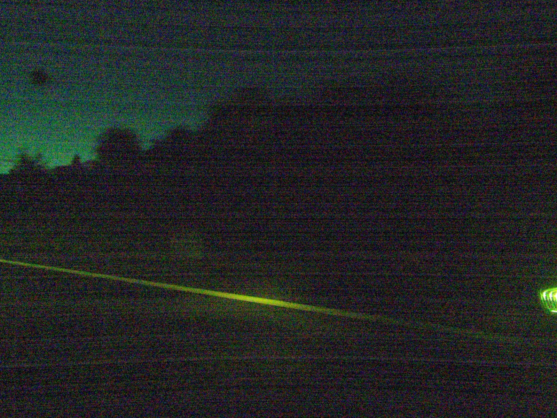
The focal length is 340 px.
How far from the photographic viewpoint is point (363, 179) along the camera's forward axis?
58.7 ft

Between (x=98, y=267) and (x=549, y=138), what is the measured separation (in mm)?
16912

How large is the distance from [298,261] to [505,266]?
6233 millimetres

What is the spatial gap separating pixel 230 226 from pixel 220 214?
8.70ft

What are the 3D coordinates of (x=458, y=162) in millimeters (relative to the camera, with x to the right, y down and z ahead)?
(10256, -2547, 18946)

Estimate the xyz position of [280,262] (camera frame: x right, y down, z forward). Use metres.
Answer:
(0.08, 1.78, 11.90)

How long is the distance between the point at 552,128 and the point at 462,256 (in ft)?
34.8

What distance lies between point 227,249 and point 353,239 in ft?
18.5

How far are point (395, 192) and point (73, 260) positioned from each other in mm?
13659

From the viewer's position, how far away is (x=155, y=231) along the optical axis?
65.9 ft

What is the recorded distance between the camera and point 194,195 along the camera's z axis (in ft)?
83.3

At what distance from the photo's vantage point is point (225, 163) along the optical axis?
23.6 metres

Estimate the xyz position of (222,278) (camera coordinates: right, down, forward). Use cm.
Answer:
(-138, 167, 859)

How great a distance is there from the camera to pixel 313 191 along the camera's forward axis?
62.2 feet

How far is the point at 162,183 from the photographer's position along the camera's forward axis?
2865 cm

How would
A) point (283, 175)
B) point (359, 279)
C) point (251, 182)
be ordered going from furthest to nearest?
1. point (251, 182)
2. point (283, 175)
3. point (359, 279)

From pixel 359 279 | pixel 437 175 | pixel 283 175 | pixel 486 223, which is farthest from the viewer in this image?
pixel 283 175

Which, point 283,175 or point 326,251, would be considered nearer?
point 326,251

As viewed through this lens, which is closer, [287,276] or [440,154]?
[287,276]

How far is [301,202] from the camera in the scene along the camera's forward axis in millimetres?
18573

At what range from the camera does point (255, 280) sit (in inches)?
329

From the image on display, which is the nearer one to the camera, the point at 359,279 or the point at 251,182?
the point at 359,279

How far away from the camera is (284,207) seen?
18506 mm
